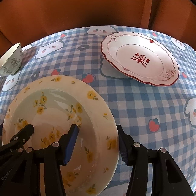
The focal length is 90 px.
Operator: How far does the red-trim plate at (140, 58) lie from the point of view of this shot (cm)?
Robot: approximately 18.1 centimetres
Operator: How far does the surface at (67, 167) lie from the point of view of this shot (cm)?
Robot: approximately 10.1 centimetres
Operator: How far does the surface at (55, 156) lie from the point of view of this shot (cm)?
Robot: approximately 5.7 centimetres
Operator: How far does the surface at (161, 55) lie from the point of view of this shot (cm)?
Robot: approximately 17.5 centimetres
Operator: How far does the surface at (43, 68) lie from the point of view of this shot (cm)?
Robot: approximately 19.6 centimetres
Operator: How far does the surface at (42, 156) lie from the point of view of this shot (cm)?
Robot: approximately 5.8 centimetres
